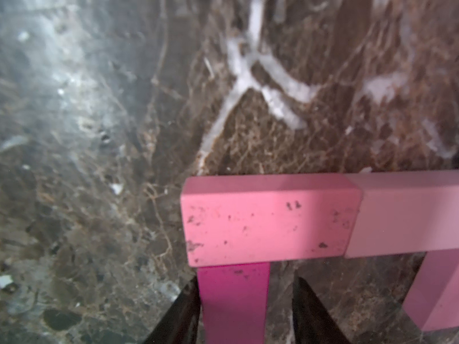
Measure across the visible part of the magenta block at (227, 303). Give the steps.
Real size ≈ 2.8 cm
Edge pixels: (201, 303), (266, 303)
Size in pixels = 266 - 201 = 65 px
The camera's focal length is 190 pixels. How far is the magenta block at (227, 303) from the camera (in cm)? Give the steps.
Distance = focal length × real size / size in pixels = 190 × 2.8 / 65 = 8.2 cm
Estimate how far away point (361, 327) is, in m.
0.13
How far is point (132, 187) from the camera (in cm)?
7.2
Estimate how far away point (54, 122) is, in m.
0.06
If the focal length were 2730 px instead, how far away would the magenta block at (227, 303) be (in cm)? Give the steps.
Distance = focal length × real size / size in pixels = 2730 × 2.8 / 65 = 117.6 cm
